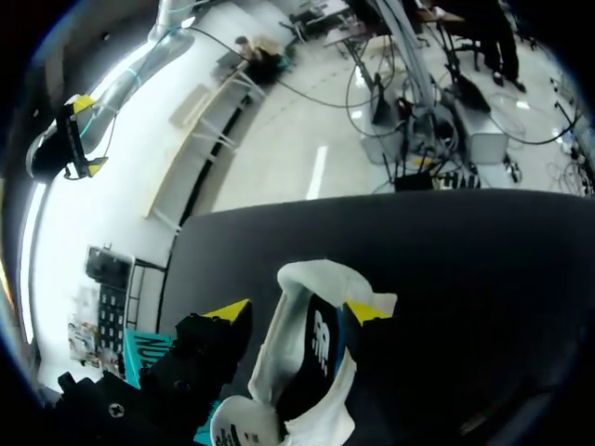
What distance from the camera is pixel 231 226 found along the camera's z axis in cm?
41.9

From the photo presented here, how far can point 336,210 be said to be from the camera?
269 mm

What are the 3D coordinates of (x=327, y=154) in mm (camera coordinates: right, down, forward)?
(228, -566, 1437)

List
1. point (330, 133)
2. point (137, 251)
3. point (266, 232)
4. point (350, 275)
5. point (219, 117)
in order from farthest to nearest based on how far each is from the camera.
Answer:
point (219, 117)
point (137, 251)
point (330, 133)
point (266, 232)
point (350, 275)

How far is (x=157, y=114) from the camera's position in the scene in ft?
6.691

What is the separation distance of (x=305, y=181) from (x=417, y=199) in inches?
51.84

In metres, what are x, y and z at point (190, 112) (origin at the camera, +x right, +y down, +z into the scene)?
(-1.779, -1.894, 2.468)

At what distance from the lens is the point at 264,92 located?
10.114 ft

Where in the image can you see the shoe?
(310, 359)

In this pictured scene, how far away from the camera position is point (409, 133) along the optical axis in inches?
29.40

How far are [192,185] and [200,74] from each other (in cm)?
217.0

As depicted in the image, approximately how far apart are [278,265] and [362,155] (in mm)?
1179

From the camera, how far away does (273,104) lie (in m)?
2.534

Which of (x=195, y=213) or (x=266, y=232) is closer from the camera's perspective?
(x=266, y=232)

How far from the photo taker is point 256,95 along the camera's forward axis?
2.996m

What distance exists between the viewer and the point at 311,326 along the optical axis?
6.09 inches

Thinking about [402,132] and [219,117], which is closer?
[402,132]

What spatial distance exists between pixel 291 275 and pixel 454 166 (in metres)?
1.007
